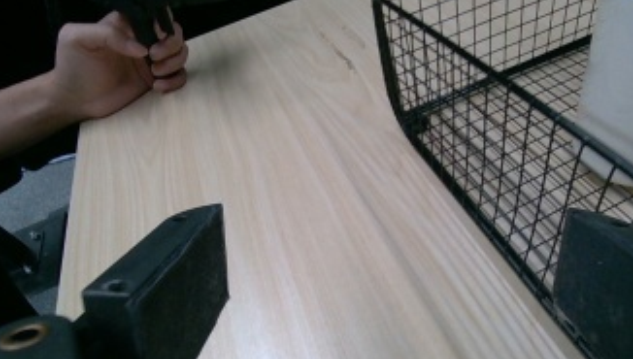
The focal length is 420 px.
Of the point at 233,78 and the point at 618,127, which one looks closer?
the point at 618,127

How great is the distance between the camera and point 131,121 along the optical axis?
422mm

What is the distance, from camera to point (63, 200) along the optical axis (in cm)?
153.7

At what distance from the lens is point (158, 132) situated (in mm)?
395

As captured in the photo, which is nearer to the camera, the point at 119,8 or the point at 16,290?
the point at 119,8

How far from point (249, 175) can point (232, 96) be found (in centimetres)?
12.0

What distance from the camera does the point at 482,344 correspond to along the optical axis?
0.625 feet

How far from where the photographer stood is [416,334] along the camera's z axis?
20.3 centimetres

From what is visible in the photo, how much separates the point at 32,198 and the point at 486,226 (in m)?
1.764

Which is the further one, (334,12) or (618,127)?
(334,12)

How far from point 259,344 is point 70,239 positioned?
187 mm

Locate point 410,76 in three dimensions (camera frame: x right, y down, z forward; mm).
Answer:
(80, -87, 356)

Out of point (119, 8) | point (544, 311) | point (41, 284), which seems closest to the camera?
point (544, 311)

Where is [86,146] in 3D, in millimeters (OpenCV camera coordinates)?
(-214, -30, 411)

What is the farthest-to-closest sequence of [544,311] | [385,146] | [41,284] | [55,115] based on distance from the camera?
[41,284]
[55,115]
[385,146]
[544,311]

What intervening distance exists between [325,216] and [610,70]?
0.173m

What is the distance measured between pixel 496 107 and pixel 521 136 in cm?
3.5

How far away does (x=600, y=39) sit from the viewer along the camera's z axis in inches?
7.19

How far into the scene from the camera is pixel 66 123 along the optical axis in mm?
435

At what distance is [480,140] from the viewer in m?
0.283

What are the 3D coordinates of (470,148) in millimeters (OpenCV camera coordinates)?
(105, -21, 280)

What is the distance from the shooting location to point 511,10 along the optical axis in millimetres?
382

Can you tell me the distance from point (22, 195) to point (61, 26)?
1.501 meters
